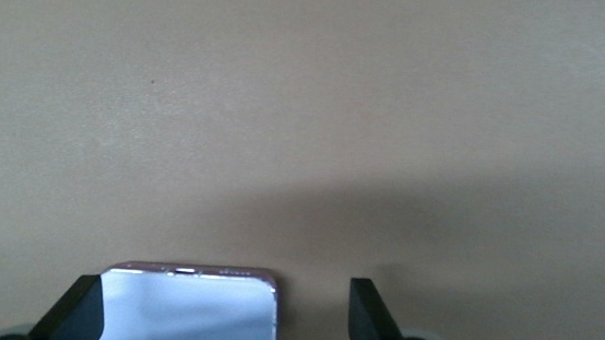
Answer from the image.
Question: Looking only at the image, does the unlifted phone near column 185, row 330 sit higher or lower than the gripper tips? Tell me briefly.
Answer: The unlifted phone near column 185, row 330 is lower in the image.

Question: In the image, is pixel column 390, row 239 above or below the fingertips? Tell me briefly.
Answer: In the image, pixel column 390, row 239 is above the fingertips.

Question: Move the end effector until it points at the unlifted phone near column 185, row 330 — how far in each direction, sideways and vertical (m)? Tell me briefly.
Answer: About 0.019 m left and 0.019 m down.

